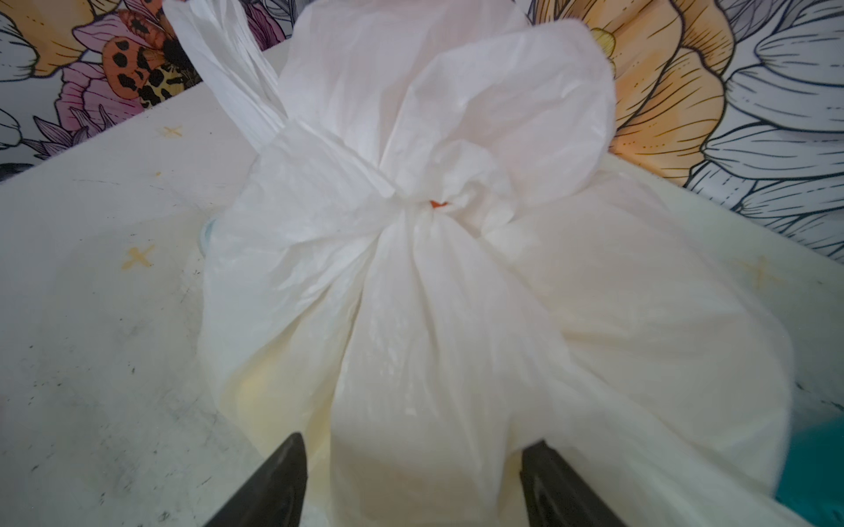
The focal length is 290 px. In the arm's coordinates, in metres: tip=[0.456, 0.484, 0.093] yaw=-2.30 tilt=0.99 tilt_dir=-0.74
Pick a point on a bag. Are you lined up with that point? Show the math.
Bag: pixel (411, 158)
Going straight down, the gripper lands at: (408, 453)
Gap right in the image ≈ 0.001 m
Gap up in the image ≈ 0.085 m
Image right, in the arm's axes = (cos(yaw), sin(yaw)) = (cos(-2.30), sin(-2.30)) = (-0.666, -0.746)
Image up, in the arm's axes = (-sin(yaw), cos(yaw)) = (0.746, -0.666)
Move = gap right * image right + gap up * image up = 0.001 * (-0.666, -0.746) + 0.085 * (0.746, -0.666) = (0.063, -0.057) m
Goal = tip + move = (0.456, 0.484) + (0.063, -0.057) = (0.519, 0.427) m
Length of the move = sqrt(0.063^2 + (-0.057)^2) = 0.085 m
Lined up (within 0.02 m)? 0.085 >= 0.02, so no
